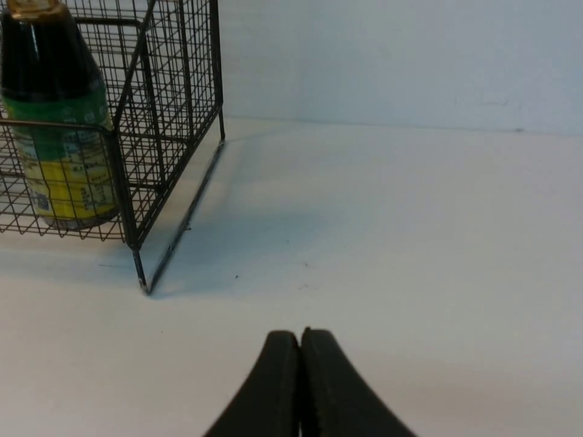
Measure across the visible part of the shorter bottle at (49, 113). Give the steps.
Physical size: about 5.2 cm
Endpoints: (16, 120), (107, 103)
Size in the image = sqrt((107 - 16)^2 + (120 - 103)^2) = 93 px
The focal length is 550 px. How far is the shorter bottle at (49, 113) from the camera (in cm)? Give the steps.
Depth = focal length * physical size / size in the image = 550 * 5.2 / 93 = 30.8 cm
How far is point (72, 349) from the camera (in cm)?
33.0
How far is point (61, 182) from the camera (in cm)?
33.1
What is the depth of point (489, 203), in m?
0.459
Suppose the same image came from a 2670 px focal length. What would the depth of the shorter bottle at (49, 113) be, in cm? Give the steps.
Depth = focal length * physical size / size in the image = 2670 * 5.2 / 93 = 149.3 cm
